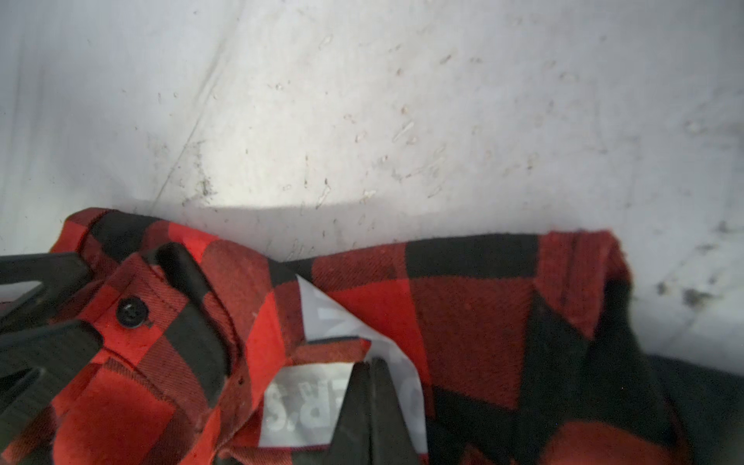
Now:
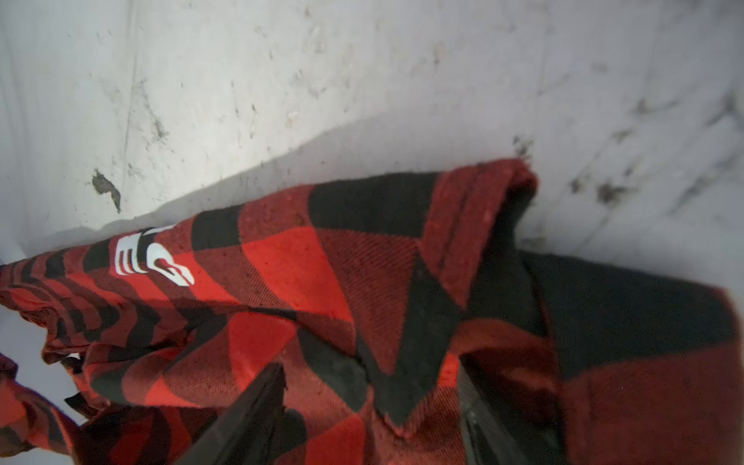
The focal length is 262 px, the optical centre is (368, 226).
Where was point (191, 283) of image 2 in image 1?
hidden
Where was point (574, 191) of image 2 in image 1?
[661, 292]
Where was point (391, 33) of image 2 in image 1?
[487, 139]
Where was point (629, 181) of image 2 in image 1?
[713, 289]
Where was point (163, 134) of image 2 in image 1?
[209, 193]
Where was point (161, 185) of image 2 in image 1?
hidden
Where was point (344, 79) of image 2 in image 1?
[432, 169]
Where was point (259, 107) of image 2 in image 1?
[333, 182]
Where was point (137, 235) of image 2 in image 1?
moved
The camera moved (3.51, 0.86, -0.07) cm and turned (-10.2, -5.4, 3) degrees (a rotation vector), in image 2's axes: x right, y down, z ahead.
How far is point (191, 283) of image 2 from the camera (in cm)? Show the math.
In image 1: hidden, so can't triangulate
Estimated depth ≈ 13.6 cm
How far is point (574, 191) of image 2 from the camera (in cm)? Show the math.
In image 1: (661, 292)
Lens distortion: small
With the camera's turn undone = (661, 292) rotated by (10.2, 5.4, -3) degrees = (717, 232)
Parallax in x = 717 - 574 = 143 px
Pixels from centre = 717 - 368 = 349 px
Depth = (focal length · move right - pixels from centre · move ahead) / parallax = (262 · 3.51 - 349 · (-0.07)) / 143 = (919.62 - (-24.43)) / 143 = 944.05 / 143 = 6.6 cm
